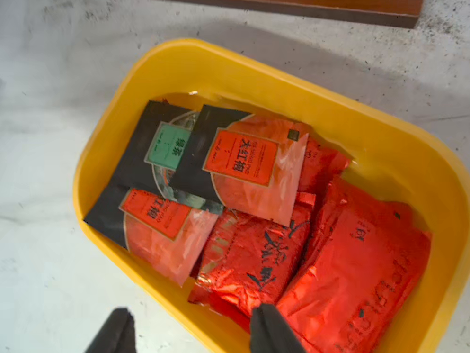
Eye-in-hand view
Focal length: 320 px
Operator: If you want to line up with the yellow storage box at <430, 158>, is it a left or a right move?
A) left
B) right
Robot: B)
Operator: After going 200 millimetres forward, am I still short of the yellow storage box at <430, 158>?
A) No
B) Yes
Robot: A)
